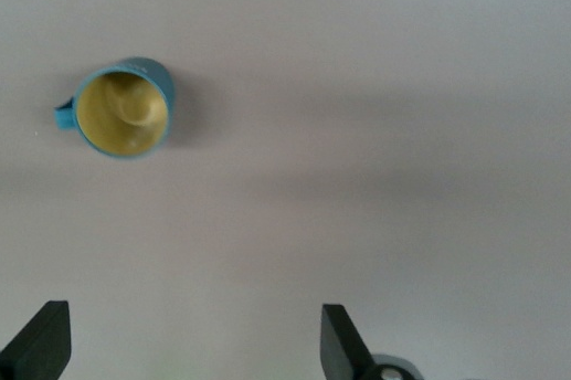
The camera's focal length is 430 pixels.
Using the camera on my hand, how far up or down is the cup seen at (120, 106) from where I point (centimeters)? Up by 7.9 cm
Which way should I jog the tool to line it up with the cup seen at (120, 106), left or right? Left
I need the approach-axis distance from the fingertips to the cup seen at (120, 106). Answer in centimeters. 30.6 cm
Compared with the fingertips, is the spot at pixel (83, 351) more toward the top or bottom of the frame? Bottom
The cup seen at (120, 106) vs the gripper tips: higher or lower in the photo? Higher
